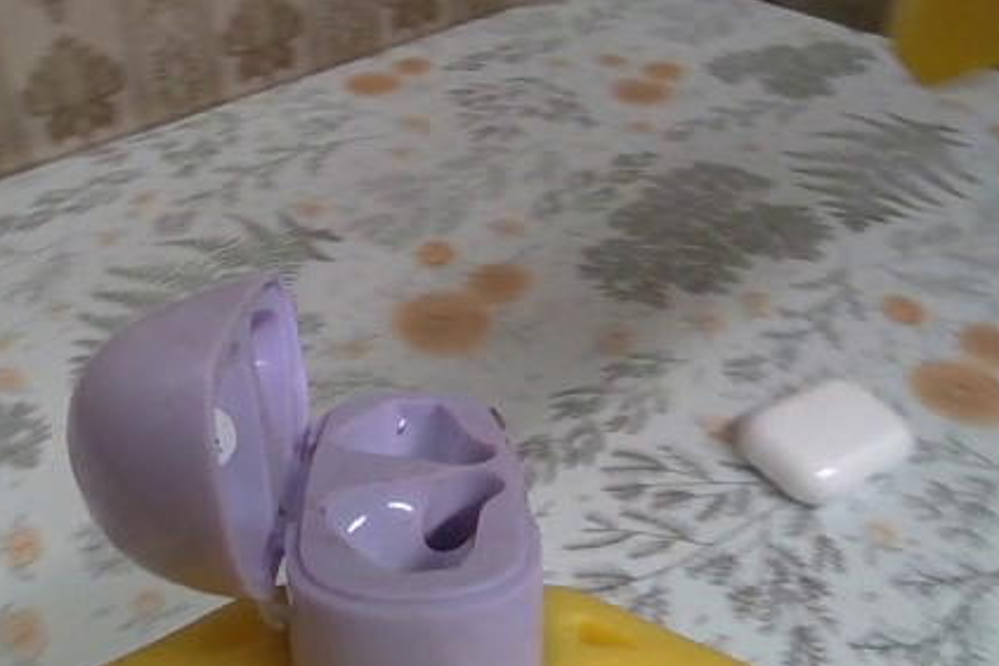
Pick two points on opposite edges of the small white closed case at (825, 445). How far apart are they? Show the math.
Physical size ≈ 4.1 cm
Opposite edges: (799, 392), (849, 491)
Apparent size = √((849 − 799)² + (491 − 392)²) = 111 px
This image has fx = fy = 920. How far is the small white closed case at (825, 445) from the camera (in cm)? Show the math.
Depth = focal length × physical size / apparent size = 920 × 4.1 / 111 = 34.0 cm
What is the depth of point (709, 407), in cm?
37.6
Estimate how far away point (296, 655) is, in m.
0.07
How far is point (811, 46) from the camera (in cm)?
67.8
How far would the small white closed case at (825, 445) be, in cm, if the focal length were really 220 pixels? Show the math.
Depth = focal length × physical size / apparent size = 220 × 4.1 / 111 = 8.1 cm
